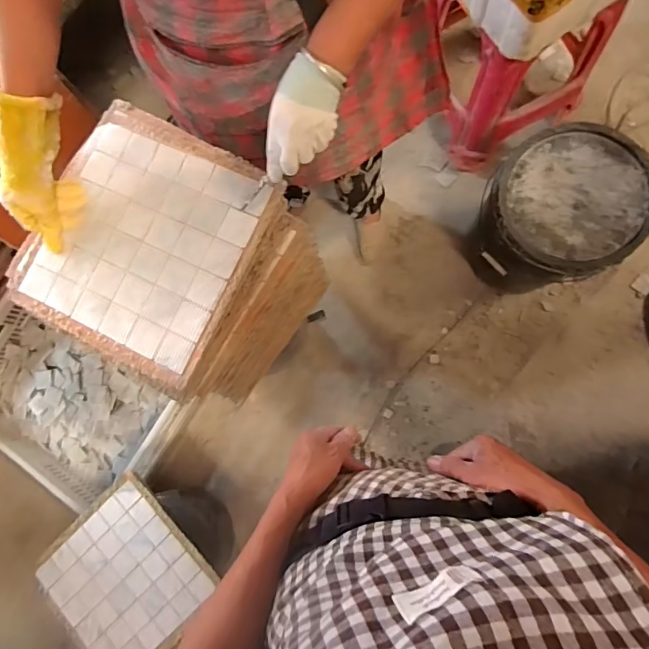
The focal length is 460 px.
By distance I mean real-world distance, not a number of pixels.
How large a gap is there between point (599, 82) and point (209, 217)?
1417 millimetres

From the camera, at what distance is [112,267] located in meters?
0.69

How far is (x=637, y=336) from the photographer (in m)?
1.34

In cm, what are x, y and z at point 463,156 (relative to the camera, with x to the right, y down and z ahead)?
(40.3, -49.2, 140.2)

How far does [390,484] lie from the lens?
0.52m

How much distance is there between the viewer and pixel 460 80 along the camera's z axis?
1512 millimetres

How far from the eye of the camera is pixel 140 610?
3.195 feet

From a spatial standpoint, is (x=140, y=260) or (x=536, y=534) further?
(x=140, y=260)

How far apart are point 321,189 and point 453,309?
1.765ft

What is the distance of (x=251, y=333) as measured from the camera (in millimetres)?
847

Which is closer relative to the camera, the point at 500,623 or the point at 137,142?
the point at 500,623

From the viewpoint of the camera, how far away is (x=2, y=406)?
49.86 inches

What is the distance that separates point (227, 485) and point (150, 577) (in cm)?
41.5

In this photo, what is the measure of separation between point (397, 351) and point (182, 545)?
2.586 ft

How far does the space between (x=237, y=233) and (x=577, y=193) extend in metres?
0.79

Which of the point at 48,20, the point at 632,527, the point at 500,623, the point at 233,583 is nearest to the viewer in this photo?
the point at 500,623

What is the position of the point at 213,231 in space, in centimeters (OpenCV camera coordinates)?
(-16.6, -13.8, 67.9)

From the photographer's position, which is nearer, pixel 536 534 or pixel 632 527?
pixel 536 534

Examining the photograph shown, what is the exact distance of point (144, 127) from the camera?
0.72m

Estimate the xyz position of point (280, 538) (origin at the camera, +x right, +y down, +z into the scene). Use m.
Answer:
(-0.048, 0.227, 0.481)

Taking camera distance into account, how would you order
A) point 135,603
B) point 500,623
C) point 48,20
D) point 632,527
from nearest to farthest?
point 500,623, point 48,20, point 135,603, point 632,527

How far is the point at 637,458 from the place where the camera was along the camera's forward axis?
1.34 m

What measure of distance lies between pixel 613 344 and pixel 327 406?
82.0 cm
